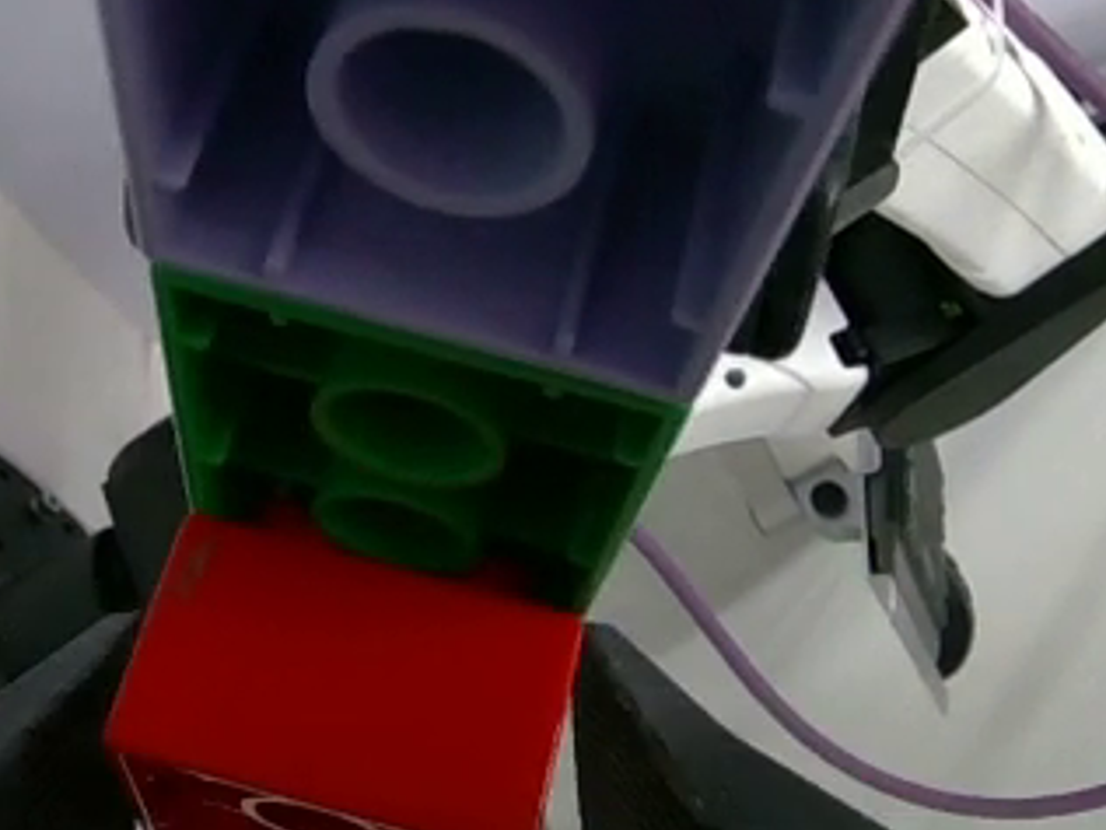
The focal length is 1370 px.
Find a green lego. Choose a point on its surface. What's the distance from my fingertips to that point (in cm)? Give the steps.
Where the fingertips would meet: pixel (353, 644), depth: about 14.9 cm
Green lego: pixel (439, 457), depth: about 9.8 cm
Ahead = object depth - fingertip depth = 9.8 - 14.9 = -5.1 cm
Right of the fingertips: about 0.8 cm
Down from the fingertips: about -1.9 cm
Total distance = sqrt(ahead^2 + right^2 + down^2) = sqrt((-5.1)^2 + 0.8^2 + (-1.9)^2) = 5.5 cm
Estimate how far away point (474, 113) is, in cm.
7.2
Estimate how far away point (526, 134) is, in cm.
7.1
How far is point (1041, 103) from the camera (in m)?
0.384
